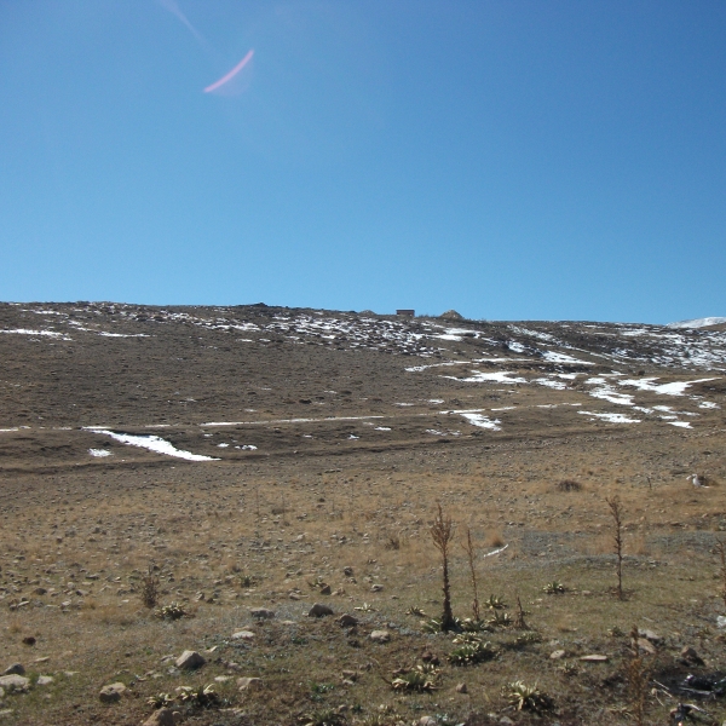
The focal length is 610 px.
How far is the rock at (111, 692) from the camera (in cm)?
660.2
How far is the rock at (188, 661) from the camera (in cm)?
727.7
